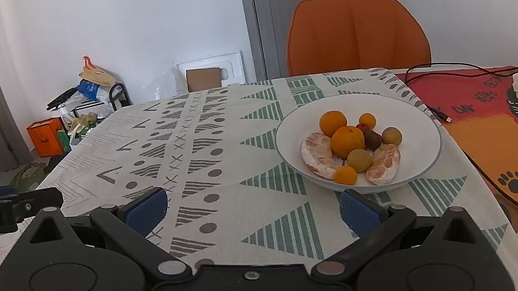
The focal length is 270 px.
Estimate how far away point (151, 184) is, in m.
0.351
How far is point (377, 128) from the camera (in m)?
0.349
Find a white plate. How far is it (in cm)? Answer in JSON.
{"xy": [420, 148], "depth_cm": 27.5}
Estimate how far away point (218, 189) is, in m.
0.320
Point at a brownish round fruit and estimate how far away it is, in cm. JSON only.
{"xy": [359, 160], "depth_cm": 28.2}
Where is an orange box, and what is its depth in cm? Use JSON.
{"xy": [42, 132], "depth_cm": 194.2}
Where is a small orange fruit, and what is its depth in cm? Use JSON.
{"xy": [331, 120], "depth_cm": 34.8}
